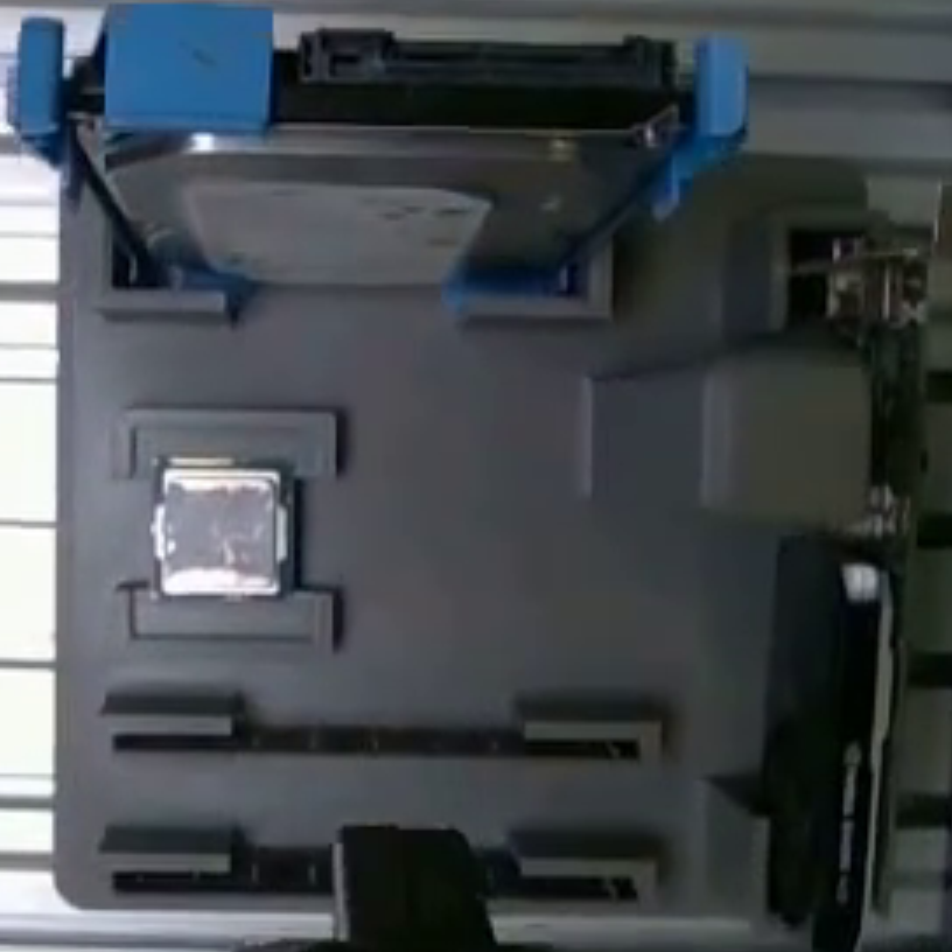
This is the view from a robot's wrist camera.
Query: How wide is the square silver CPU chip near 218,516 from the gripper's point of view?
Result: 3.5 cm.
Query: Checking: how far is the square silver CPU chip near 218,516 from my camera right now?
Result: 35.8 cm.
